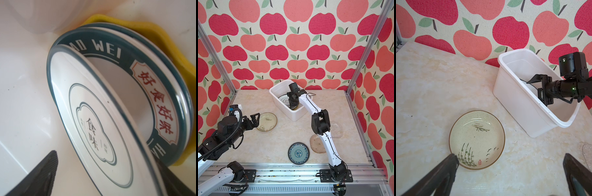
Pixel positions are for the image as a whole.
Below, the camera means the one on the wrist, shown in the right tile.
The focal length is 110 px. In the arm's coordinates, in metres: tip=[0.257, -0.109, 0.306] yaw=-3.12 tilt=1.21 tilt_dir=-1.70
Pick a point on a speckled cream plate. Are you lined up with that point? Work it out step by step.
Speckled cream plate: pixel (476, 140)
Where the gripper would land if lowered vertically: (469, 185)
Error right in the picture: about -0.004 m
Error up in the picture: about 0.115 m
Picture right, in the arm's axes = (cos(yaw), sin(yaw)) = (cos(-3.12), sin(-3.12)) = (-1.000, -0.022)
Picture up, in the arm's axes = (-sin(yaw), cos(yaw)) = (0.022, -1.000)
Move = error right * picture right + error up * picture up = -0.004 * (-1.000, -0.022) + 0.115 * (0.022, -1.000) = (0.007, -0.115) m
Target = tip + move = (0.257, -0.109) + (0.007, -0.115) = (0.264, -0.224) m
Distance to move = sqrt(0.007^2 + (-0.115)^2) = 0.115 m
Lined up (within 0.02 m)? 0.115 >= 0.02, so no
